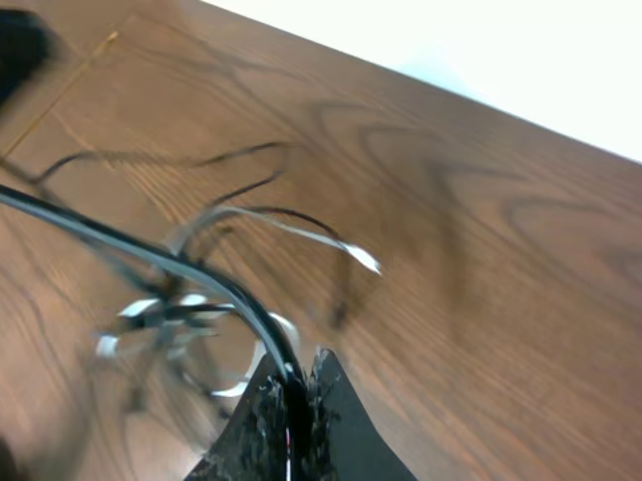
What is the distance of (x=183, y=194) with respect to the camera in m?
0.626

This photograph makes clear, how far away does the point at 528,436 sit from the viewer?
0.399 meters

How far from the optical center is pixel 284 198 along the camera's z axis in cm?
57.1

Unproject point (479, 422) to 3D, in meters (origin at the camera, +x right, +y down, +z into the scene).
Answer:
(0.147, 0.170, 0.413)

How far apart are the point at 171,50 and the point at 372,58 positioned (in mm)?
388

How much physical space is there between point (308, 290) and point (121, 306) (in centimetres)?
27.3

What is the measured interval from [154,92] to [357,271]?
1.644 feet

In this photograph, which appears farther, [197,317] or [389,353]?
[197,317]

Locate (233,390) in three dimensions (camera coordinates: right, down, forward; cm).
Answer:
(-10.1, 17.2, 49.2)

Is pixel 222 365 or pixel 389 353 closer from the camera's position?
pixel 389 353

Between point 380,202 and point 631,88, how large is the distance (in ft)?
0.840

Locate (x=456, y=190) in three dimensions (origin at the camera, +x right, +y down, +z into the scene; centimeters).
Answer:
(15.4, -5.7, 50.6)

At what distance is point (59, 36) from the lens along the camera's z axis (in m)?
0.770

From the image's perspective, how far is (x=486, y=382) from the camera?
1.393 feet

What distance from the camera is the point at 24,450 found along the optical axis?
1.777 ft

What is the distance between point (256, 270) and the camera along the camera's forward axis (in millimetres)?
542

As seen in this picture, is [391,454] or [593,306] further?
[593,306]

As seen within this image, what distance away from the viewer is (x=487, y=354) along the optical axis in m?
0.433

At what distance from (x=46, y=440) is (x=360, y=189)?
1.706 feet

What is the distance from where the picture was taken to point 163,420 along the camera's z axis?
1.648 ft

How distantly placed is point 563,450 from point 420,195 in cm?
28.3

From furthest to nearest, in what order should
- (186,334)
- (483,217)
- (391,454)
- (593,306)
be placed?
(186,334) > (483,217) > (593,306) > (391,454)

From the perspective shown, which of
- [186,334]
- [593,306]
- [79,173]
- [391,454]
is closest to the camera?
[391,454]
